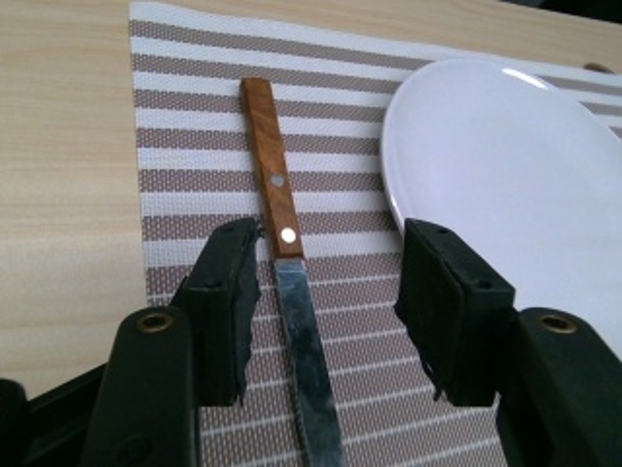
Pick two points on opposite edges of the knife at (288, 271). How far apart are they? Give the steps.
True size ≈ 1.4 cm
Edge pixels: (274, 274), (306, 269)
Size in the image = √((306 − 274)² + (274 − 269)²) = 32 px
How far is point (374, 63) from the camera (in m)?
0.262
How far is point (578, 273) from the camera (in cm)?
23.0
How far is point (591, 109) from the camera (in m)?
0.319
